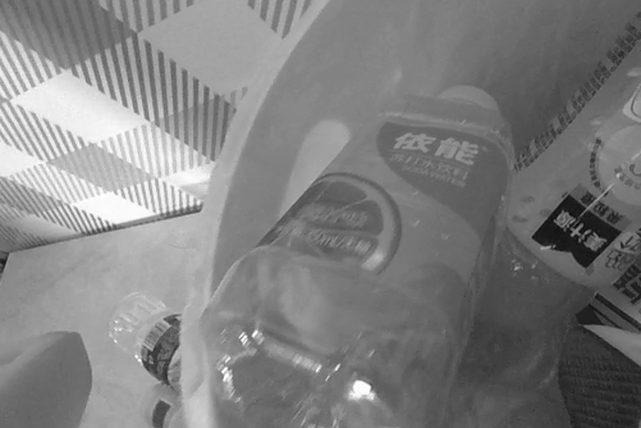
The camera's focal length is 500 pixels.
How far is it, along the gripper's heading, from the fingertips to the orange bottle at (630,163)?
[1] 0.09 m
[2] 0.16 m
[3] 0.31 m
1
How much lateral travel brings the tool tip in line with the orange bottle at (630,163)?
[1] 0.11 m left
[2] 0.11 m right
2
